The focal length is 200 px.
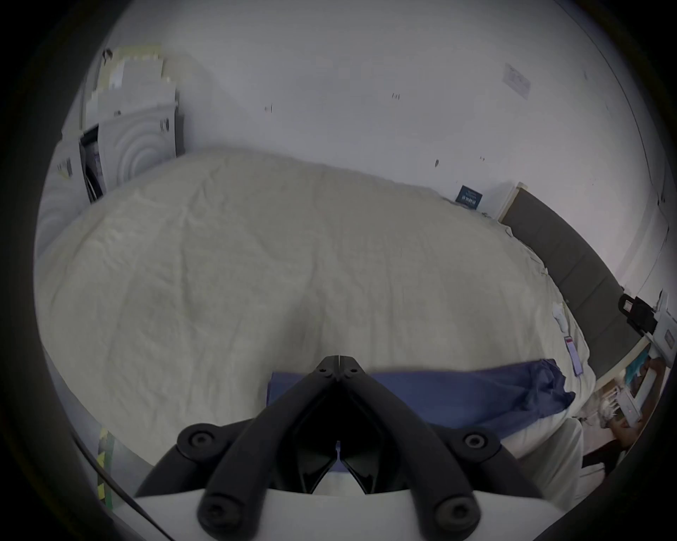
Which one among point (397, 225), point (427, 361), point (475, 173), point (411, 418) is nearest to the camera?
point (411, 418)

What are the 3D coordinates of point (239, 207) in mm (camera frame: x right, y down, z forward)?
(-248, -158, 444)

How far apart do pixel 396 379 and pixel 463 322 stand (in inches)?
8.83

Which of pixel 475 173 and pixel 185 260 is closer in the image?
pixel 185 260

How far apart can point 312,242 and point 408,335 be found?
10.11 inches

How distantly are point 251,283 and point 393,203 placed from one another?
578mm

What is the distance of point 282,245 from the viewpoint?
0.379m

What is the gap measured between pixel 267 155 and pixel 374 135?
0.569 m

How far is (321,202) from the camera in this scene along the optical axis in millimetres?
543

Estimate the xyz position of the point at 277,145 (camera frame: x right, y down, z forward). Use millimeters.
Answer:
(-344, -701, 944)

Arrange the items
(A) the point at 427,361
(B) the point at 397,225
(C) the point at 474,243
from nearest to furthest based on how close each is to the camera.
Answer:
(A) the point at 427,361 → (B) the point at 397,225 → (C) the point at 474,243

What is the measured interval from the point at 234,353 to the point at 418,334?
27.9 centimetres

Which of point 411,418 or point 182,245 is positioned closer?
point 411,418

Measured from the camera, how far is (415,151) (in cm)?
91.9

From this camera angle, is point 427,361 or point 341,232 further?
point 341,232

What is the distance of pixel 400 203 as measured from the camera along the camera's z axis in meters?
0.701

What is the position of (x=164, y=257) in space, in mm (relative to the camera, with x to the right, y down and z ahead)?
(-330, -25, 283)

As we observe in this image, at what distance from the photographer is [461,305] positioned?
14.89 inches

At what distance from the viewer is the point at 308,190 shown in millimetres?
594

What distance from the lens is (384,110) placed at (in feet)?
2.582

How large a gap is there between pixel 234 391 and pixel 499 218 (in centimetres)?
155.5

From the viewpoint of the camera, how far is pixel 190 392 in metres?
0.163

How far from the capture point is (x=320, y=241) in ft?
1.356
